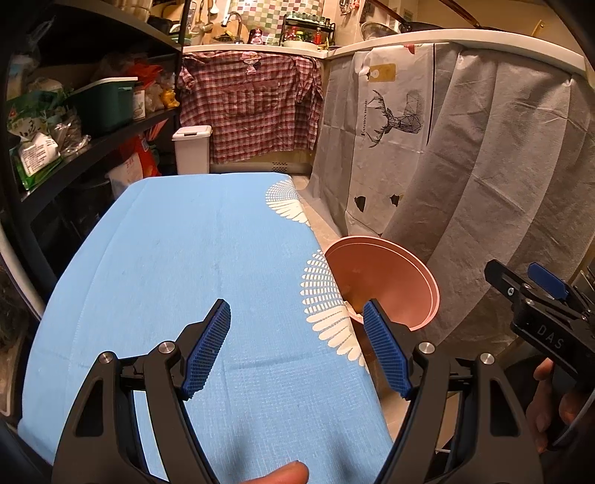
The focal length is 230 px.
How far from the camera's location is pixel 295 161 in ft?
4.70

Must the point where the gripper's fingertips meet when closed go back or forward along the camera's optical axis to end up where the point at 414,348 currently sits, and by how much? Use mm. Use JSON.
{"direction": "back", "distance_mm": 57}

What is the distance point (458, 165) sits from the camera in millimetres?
379

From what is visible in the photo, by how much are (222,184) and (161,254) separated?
283 mm

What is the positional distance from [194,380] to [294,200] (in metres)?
0.47

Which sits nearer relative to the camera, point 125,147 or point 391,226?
point 391,226

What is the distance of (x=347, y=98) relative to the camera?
29.81 inches

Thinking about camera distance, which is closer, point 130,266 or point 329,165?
point 130,266

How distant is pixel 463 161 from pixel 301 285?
417mm

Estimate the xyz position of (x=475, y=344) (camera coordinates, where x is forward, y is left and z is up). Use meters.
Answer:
(0.331, -0.368, -0.212)

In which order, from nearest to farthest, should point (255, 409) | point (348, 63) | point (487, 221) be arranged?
1. point (255, 409)
2. point (487, 221)
3. point (348, 63)

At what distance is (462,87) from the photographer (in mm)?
306

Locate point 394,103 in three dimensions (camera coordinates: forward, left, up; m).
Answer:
(0.510, -0.267, 0.386)

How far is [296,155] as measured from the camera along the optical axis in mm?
1395

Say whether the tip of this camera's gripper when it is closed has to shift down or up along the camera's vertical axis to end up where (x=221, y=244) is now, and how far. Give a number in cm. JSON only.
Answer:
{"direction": "up", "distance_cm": 3.1}

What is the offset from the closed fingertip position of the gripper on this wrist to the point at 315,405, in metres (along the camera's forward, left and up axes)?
(0.057, -0.018, -0.129)

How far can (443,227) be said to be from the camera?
1.470ft

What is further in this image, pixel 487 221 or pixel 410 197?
pixel 410 197

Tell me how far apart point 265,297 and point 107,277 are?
0.844 ft

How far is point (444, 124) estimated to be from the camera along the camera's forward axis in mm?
368

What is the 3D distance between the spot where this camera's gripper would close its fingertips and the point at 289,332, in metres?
0.15

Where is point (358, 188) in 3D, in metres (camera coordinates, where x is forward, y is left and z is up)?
(0.766, -0.210, 0.189)

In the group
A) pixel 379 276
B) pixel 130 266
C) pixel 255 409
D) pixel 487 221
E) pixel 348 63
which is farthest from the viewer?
pixel 348 63

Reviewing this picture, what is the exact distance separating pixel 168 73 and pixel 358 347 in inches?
54.98

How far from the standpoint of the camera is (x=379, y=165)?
643mm

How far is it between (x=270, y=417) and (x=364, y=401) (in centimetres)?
9.9

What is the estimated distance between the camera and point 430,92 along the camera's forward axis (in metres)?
0.40
